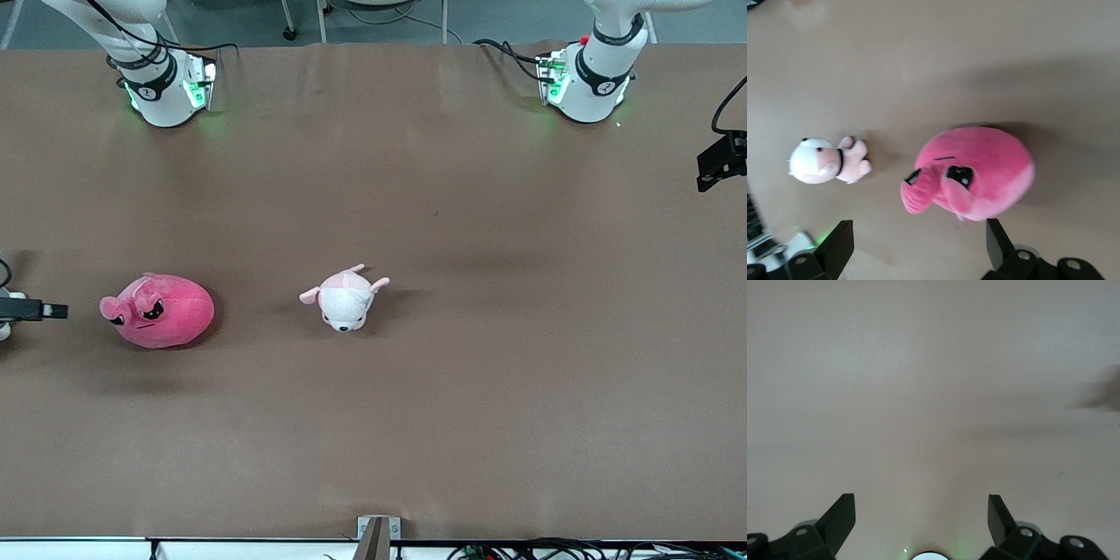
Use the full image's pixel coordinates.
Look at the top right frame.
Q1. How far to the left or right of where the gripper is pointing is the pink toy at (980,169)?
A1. right 6.7cm

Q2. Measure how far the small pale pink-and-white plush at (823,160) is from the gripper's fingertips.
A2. around 42.8cm

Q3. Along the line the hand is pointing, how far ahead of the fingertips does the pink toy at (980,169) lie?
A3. around 11.4cm

